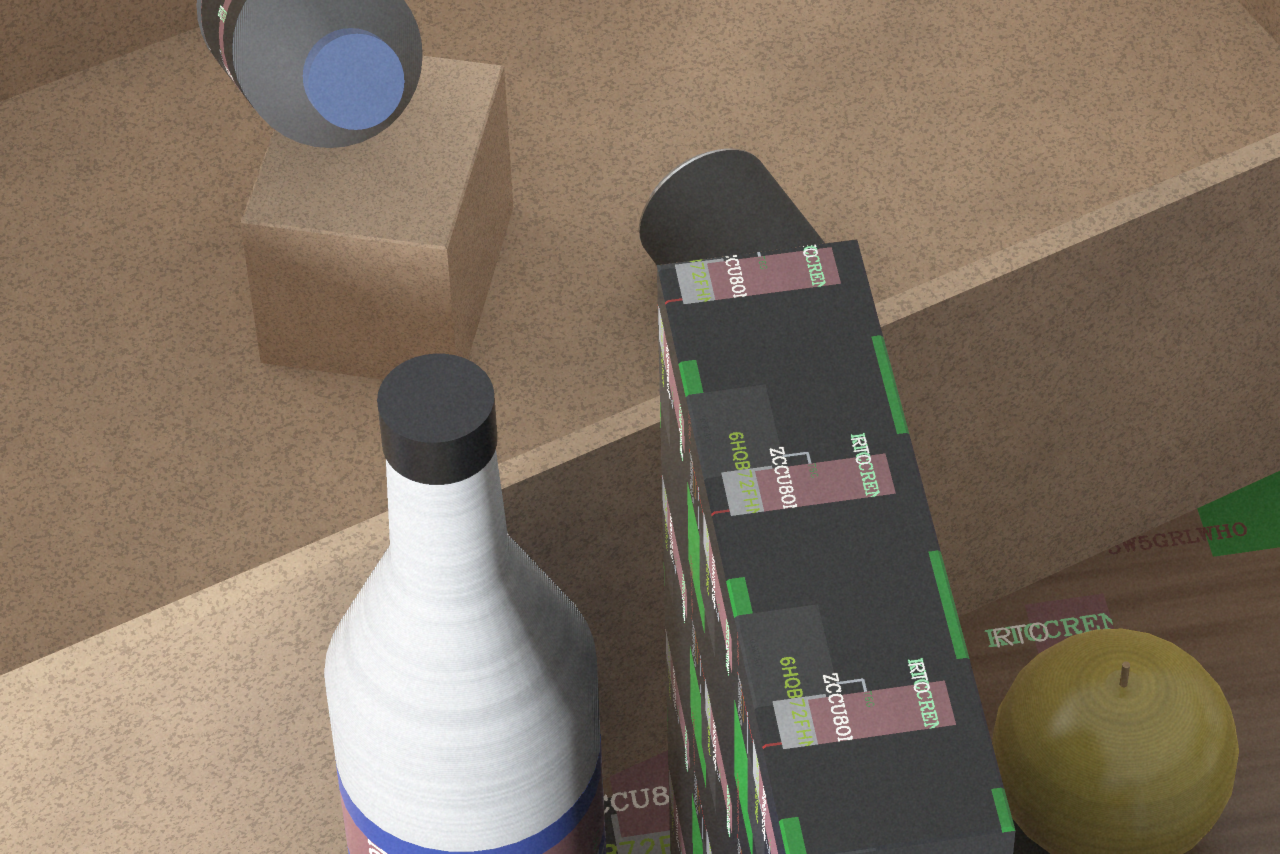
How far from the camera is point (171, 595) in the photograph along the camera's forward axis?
130.3 centimetres

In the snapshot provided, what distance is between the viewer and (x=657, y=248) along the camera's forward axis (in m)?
1.36

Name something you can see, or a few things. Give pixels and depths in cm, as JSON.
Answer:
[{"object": "box", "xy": [383, 231], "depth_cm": 130.8}]

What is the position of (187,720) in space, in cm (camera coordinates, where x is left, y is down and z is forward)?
(13.4, 8.7, 111.8)

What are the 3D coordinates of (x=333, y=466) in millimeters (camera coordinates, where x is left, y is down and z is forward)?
(108, 14, 1339)

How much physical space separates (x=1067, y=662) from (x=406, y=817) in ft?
0.82

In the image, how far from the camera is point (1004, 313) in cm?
118.1

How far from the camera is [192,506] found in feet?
4.36

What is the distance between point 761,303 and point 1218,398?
33.1cm

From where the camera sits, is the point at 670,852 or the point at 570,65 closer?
the point at 670,852

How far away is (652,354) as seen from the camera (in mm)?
1370

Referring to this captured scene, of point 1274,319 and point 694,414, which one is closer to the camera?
point 694,414

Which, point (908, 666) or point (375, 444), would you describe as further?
point (375, 444)

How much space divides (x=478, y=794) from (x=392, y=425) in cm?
12.8

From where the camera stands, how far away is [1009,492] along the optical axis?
1255mm

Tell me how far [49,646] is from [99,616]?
2.0cm

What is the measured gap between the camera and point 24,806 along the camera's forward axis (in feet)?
3.63

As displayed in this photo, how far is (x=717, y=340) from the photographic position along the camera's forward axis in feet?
3.23
